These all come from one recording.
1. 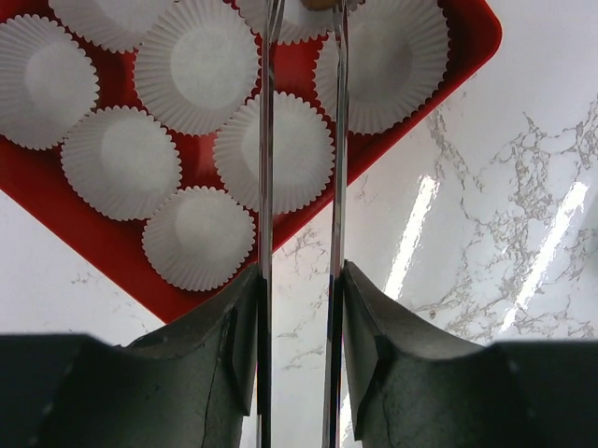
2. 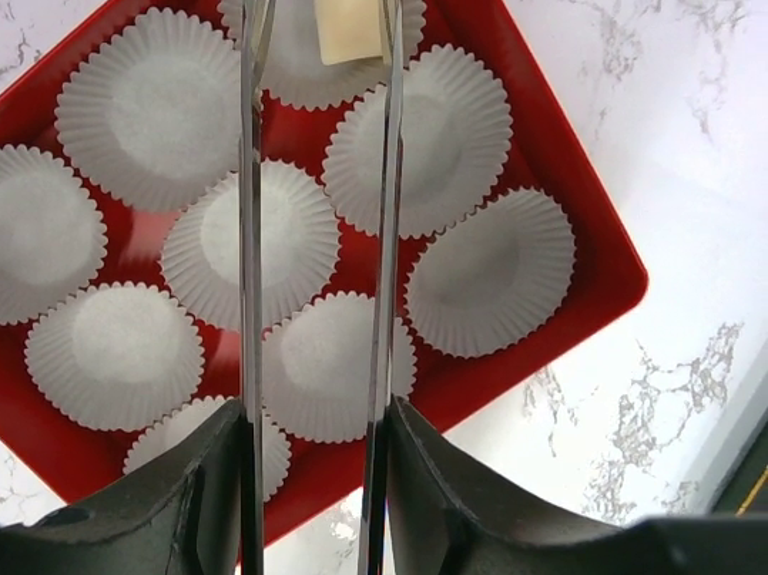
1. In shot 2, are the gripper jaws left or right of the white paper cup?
right
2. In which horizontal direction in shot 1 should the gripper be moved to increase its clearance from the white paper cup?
right
